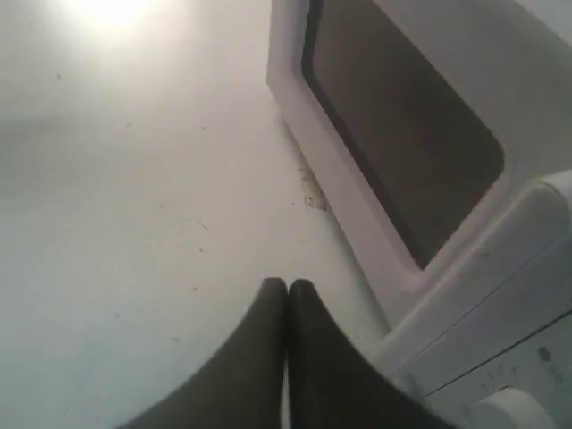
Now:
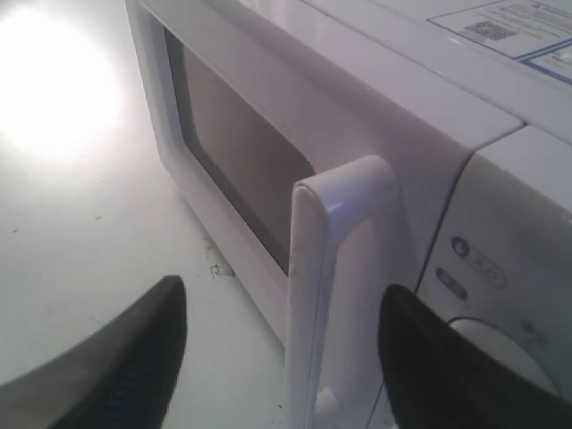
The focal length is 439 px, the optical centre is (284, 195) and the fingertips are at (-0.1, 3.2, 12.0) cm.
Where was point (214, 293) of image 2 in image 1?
[307, 224]
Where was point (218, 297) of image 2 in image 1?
[310, 228]
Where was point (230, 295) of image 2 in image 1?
[321, 228]
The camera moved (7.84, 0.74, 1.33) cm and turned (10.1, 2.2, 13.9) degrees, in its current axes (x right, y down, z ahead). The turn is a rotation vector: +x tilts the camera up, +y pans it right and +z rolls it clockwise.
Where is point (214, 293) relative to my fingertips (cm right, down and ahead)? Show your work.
Same point in image 1: (307, 224)
Lens distortion: small
Corrected for the turn = (307, 224) rotated by (-10.1, -2.2, -13.9) degrees = (307, 298)
Disparity in x = 307 - 214 = 93 px
Pixels from centre = 307 - 284 = 23 px
Depth = (focal length * move right - pixels from centre * move ahead) / disparity = (439 * 7.84 - 23 * 1.33) / 93 = (3441.76 - 30.59) / 93 = 3411.17 / 93 = 36.7 cm
Right of the camera = (x - centre x) * depth / focal length = (214 - 284) * 36.7 / 439 = -5.9 cm
Down from the camera = (y - centre y) * depth / focal length = (293 - 195) * 36.7 / 439 = 8.2 cm
Offset = (right, down, depth) - fingertips = (-5.9, 8.2, 36.7) - (-0.1, 3.2, 12.0) = (-5.8, 5.0, 24.7) cm
Is that point where the fingertips would close? no
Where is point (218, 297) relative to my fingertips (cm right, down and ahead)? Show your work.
Same point in image 1: (310, 228)
Lens distortion: small
Corrected for the turn = (310, 228) rotated by (-10.1, -2.2, -13.9) degrees = (311, 301)
Disparity in x = 311 - 218 = 93 px
Pixels from centre = 311 - 284 = 27 px
Depth = (focal length * move right - pixels from centre * move ahead) / disparity = (439 * 7.84 - 27 * 1.33) / 93 = (3441.76 - 35.91) / 93 = 3405.85 / 93 = 36.6 cm
Right of the camera = (x - centre x) * depth / focal length = (218 - 284) * 36.6 / 439 = -5.5 cm
Down from the camera = (y - centre y) * depth / focal length = (297 - 195) * 36.6 / 439 = 8.5 cm
Offset = (right, down, depth) - fingertips = (-5.5, 8.5, 36.6) - (-0.1, 3.2, 12.0) = (-5.4, 5.3, 24.6) cm
Is that point where the fingertips would close? no
